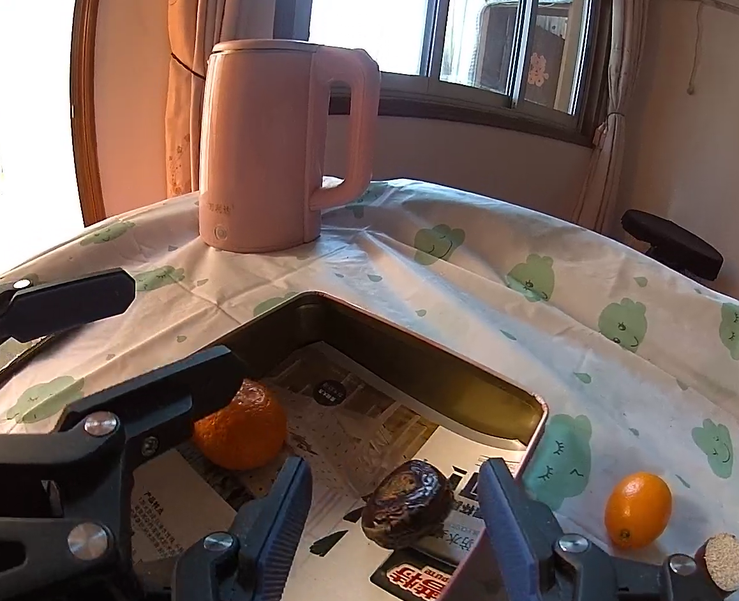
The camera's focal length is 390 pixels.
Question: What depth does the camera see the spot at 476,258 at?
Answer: 35.2 centimeters

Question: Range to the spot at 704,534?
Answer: 12.8 centimeters

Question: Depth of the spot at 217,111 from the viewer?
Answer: 32.7 centimeters

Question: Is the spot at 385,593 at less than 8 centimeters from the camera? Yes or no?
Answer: no

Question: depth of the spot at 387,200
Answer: 42.0 centimeters

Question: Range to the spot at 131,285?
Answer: 12.4 centimeters

